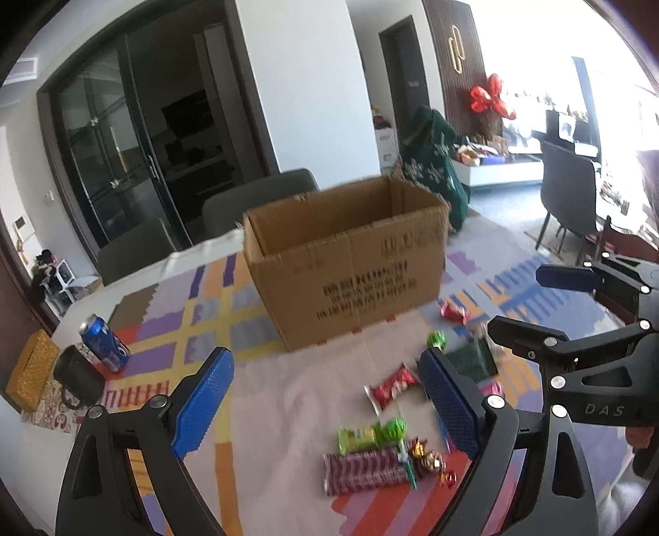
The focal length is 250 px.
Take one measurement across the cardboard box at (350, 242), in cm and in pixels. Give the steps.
Actual span ≈ 20.2 cm
Edges: (332, 188), (376, 321)
Span in the image = √((376 − 332)² + (321 − 188)²) = 140 px
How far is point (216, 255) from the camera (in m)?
0.617
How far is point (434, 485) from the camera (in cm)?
16.4
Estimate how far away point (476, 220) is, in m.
0.496
